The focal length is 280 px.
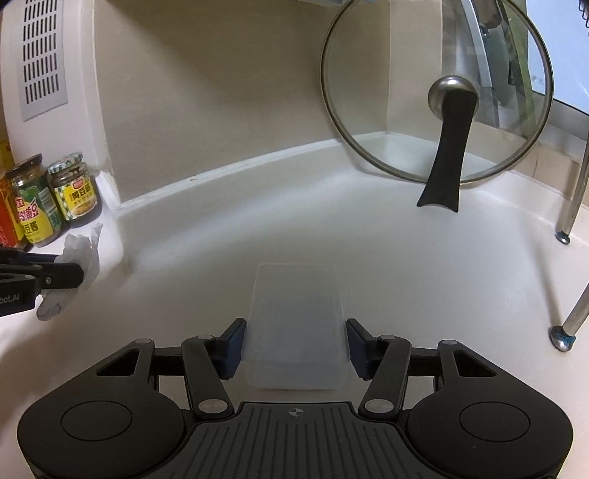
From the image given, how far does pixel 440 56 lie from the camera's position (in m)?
0.359

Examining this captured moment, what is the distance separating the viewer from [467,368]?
0.069 meters

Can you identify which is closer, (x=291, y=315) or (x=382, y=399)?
(x=382, y=399)

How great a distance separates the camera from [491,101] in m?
0.344

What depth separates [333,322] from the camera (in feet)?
0.445

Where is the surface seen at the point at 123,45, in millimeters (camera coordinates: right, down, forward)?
(-147, -171, 168)

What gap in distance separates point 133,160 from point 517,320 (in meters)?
0.368

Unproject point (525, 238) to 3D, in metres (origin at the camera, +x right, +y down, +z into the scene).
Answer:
(0.303, -0.007, 0.281)

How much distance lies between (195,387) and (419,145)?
506 millimetres

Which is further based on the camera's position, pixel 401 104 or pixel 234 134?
pixel 401 104

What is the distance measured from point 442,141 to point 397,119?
0.213m

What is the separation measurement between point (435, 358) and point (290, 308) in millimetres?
82

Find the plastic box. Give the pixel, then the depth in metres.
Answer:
(296,317), 0.138 metres

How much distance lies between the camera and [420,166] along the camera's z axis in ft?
1.447

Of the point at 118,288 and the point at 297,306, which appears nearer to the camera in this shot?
the point at 297,306

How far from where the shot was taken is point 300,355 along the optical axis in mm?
120

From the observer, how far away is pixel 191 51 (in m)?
0.214

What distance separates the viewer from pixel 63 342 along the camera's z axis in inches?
6.38
